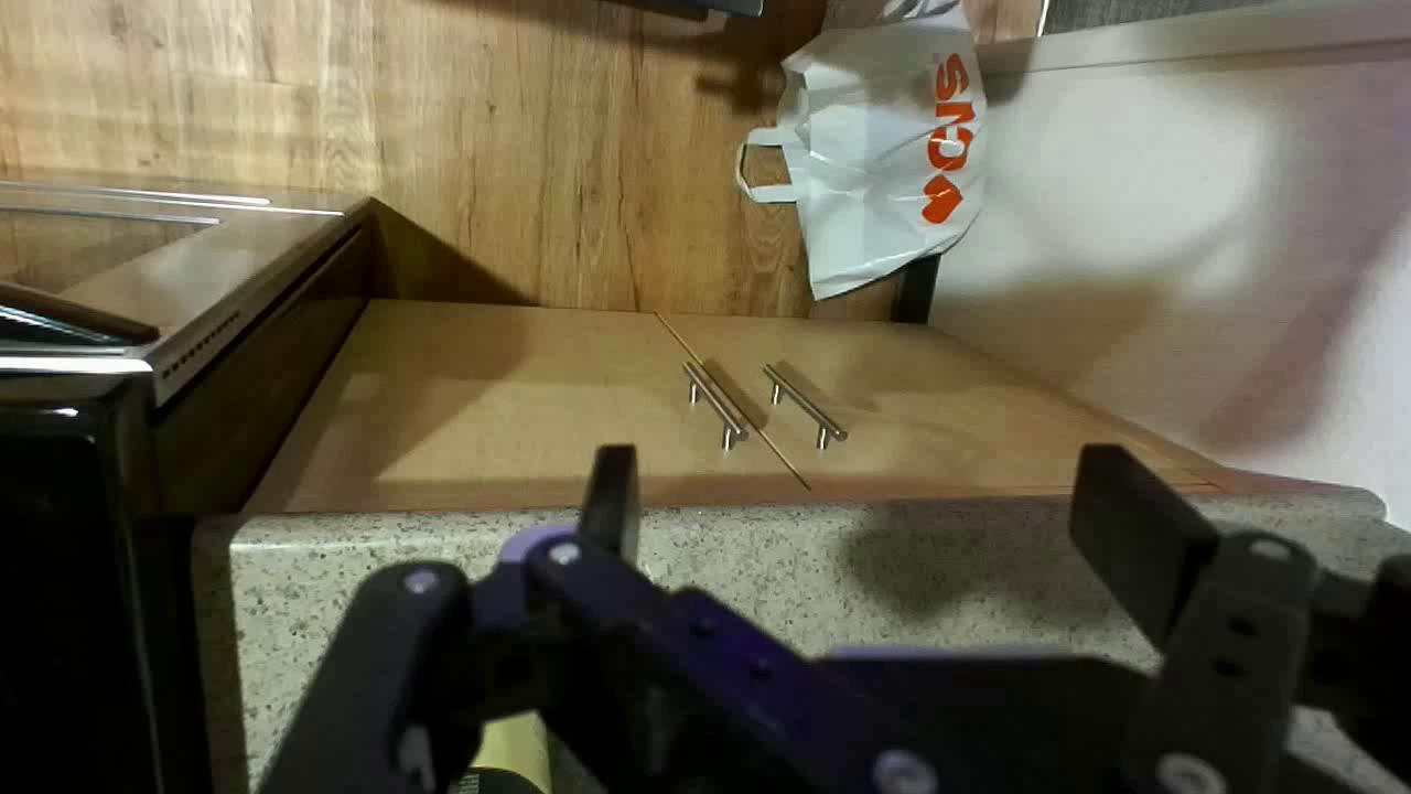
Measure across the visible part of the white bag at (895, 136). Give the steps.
True span ≈ 37.1 cm
Edges: (750, 196), (983, 100)
Apparent span = √((983 - 750)² + (196 - 100)²) = 252 px
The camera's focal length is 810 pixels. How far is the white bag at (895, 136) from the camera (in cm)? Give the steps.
Depth = focal length × true span / apparent span = 810 × 37.1 / 252 = 119.2 cm
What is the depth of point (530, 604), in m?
0.110
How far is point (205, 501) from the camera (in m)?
0.452
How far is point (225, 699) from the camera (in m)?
0.453
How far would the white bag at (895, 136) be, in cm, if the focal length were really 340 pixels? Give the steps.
Depth = focal length × true span / apparent span = 340 × 37.1 / 252 = 50.1 cm
